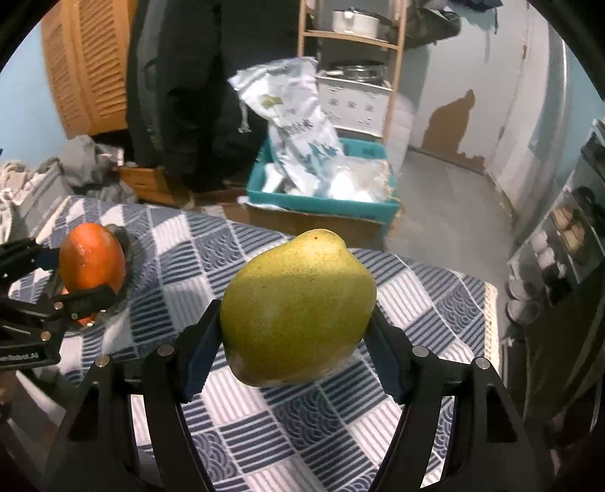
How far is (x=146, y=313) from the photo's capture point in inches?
11.54

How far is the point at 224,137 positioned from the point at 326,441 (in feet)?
2.36

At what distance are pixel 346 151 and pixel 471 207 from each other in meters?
0.95

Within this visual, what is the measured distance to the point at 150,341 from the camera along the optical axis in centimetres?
27.3

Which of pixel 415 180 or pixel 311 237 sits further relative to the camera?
pixel 415 180

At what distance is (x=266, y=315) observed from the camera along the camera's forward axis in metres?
0.09

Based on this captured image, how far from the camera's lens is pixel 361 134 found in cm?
64.5

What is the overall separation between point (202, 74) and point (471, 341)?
77.0 centimetres

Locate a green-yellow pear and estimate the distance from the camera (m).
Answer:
(299, 310), 0.087 m

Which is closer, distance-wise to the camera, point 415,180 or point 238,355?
point 238,355

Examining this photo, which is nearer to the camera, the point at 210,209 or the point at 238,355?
the point at 238,355

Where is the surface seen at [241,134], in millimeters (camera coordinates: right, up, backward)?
(-139, 300, -573)

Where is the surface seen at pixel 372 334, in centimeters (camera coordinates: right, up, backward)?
(3.5, -3.9, -9.4)

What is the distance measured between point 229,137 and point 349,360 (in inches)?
24.10

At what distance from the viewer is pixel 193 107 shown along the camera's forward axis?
1.593 feet

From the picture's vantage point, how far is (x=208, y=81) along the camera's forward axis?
0.45 meters

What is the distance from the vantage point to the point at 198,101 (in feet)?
1.57

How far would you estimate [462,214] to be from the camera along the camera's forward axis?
1.00 meters
